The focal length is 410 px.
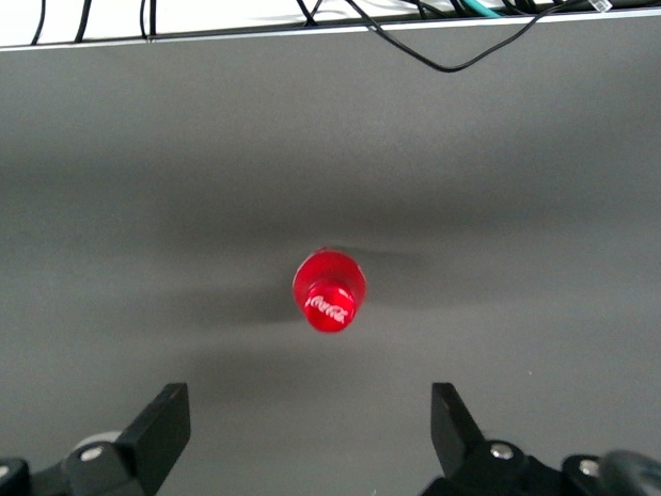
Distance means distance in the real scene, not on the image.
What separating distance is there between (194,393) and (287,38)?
35.0cm

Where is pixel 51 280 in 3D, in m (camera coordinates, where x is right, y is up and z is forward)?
(-0.267, -0.031, 0.391)

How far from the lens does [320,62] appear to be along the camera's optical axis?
38.7 centimetres

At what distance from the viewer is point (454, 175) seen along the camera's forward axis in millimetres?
394

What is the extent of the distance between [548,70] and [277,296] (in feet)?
1.112

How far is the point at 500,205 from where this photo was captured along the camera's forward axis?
1.298ft

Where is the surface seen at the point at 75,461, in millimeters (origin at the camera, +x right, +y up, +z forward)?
(-60, -50, 95)

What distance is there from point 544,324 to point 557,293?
3.3 centimetres

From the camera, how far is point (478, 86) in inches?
15.40

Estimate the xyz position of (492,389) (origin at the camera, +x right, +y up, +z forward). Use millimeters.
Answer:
(159, -140, 401)

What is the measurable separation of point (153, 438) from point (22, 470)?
0.096 ft

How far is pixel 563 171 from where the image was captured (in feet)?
1.298

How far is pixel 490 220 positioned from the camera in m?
0.396

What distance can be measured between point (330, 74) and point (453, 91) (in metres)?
0.118

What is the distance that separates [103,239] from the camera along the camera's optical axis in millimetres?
390

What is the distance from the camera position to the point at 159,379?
15.58 inches

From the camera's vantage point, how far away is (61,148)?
15.19 inches

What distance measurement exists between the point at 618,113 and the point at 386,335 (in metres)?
0.312
